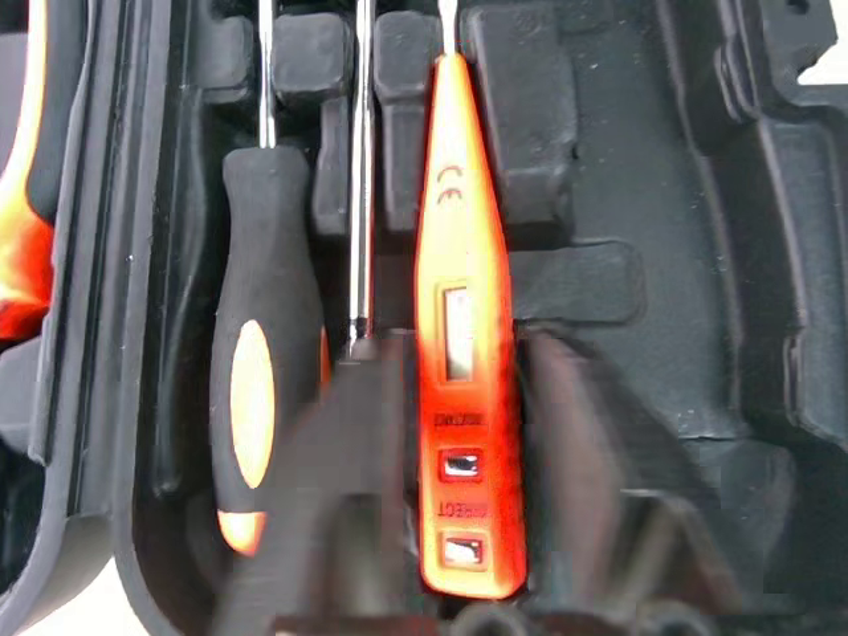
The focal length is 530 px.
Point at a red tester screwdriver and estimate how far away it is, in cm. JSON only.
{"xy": [463, 333], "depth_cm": 9.2}
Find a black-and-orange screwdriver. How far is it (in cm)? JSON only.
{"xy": [257, 333], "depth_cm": 9.8}
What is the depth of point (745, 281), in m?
0.110
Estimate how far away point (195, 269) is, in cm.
10.6
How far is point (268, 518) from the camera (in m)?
0.060
